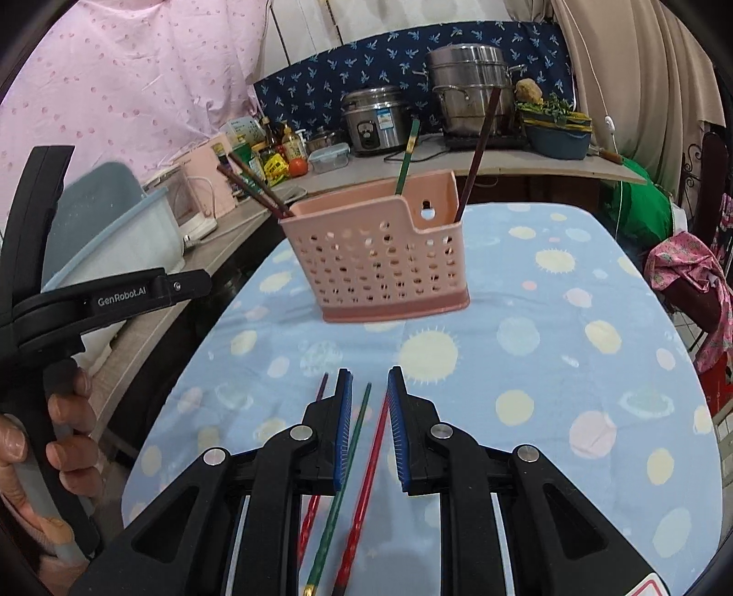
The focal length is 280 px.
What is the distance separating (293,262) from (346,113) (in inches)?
28.31

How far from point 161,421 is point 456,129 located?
1.055 metres

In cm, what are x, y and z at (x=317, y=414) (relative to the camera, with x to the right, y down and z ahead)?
(-1.6, 3.4, 8.6)

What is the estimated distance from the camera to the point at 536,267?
0.337 m

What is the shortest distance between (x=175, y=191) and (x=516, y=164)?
93.1 cm

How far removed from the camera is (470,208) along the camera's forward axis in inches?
20.26

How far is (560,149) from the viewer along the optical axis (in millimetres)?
587

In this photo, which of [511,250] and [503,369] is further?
[511,250]

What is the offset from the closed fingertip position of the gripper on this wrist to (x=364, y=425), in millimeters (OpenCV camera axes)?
(-4, 71, 116)

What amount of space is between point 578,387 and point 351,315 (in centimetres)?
26.9

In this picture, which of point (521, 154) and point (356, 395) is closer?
point (356, 395)

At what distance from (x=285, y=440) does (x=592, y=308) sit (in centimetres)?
34.3

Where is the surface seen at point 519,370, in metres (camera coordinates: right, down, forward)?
(0.143, 0.059, 0.238)

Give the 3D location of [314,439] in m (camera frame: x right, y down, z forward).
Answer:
(-0.015, 0.036, 0.071)

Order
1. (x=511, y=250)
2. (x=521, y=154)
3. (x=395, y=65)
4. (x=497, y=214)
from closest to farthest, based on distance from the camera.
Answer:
1. (x=511, y=250)
2. (x=497, y=214)
3. (x=521, y=154)
4. (x=395, y=65)

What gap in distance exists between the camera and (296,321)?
0.386m

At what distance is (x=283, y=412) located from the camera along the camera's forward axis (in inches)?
10.87

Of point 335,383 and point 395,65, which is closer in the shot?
point 335,383

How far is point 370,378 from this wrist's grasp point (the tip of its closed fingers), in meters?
0.159

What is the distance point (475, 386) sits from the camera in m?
0.242

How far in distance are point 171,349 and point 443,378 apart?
77.4 cm

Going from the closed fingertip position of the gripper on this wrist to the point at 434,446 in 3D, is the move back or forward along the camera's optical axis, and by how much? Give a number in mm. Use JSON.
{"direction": "back", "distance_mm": 60}

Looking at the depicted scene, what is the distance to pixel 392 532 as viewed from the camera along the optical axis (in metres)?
0.164

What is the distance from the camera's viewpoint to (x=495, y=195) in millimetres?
756

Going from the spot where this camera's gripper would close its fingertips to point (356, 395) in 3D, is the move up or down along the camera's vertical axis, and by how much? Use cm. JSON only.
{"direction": "down", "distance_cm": 5.0}

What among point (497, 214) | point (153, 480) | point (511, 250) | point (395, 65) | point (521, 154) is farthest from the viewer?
point (395, 65)

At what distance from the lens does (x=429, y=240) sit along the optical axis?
0.882 ft
